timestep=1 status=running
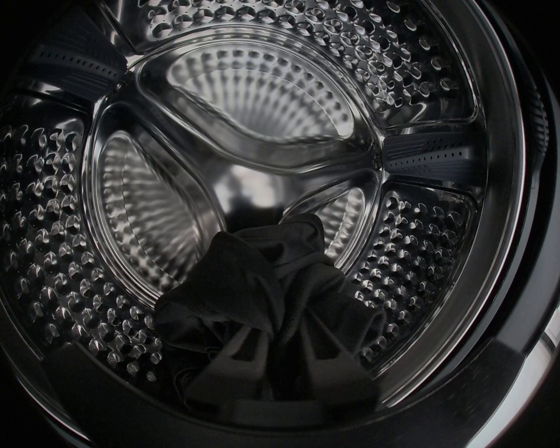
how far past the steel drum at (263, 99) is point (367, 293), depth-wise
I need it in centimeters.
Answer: 7.5
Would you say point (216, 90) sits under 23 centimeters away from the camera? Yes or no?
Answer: Yes.
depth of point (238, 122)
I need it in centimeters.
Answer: 15.3
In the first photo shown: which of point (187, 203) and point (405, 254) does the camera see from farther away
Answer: point (405, 254)
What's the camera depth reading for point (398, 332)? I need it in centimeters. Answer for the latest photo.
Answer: 15.8
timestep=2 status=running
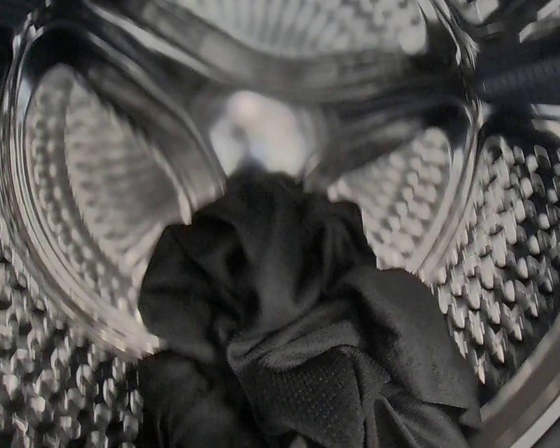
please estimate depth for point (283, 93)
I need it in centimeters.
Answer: 19.1
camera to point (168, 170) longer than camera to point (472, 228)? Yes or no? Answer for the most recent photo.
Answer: No.
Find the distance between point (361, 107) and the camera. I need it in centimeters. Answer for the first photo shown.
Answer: 19.7
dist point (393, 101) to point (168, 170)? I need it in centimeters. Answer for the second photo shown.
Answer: 20.3
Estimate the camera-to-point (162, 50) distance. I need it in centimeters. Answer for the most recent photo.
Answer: 17.6
